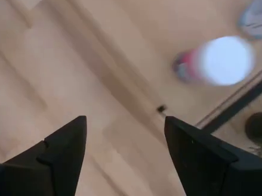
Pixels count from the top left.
Input: Suppose you drive the end effector forward by 20 mm. Would you still come up short of the pink bottle at (x=216, y=62)?
A. No
B. Yes
Output: B
Input: Is the gripper to the left of the pink bottle at (x=216, y=62) in the image?
A. No
B. Yes
Output: B
Input: Based on the hand-eye camera, up or down to aim at the pink bottle at (x=216, y=62)?
A. up
B. down
Output: A
